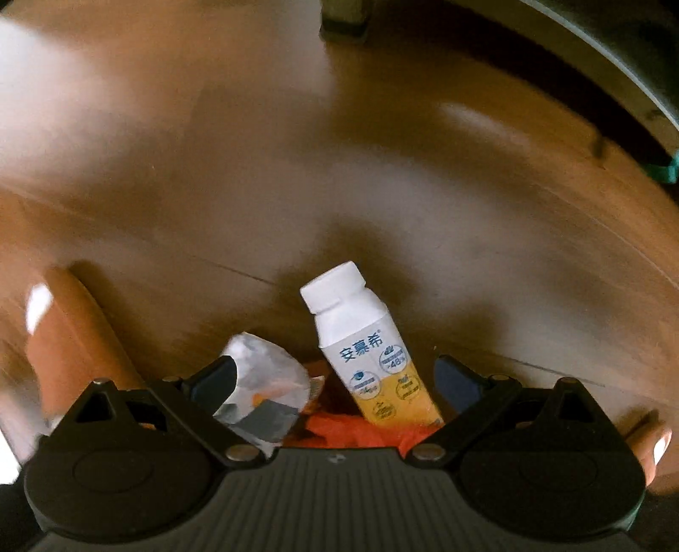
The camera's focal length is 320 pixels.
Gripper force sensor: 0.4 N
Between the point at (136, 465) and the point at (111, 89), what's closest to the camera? the point at (136, 465)
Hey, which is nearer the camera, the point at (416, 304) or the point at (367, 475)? the point at (367, 475)
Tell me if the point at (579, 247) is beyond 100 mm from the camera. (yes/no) yes
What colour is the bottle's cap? White
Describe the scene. A black gripper is pointed down at a small drink bottle with Chinese writing on its label. Beside the bottle are a crumpled, wrapper-like item and something bright red. Part of a piece of furniture shows at the top.
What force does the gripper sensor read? 0.4 N
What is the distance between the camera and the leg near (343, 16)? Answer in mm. 162 mm
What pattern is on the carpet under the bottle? No carpet; it's a wood-look floor.
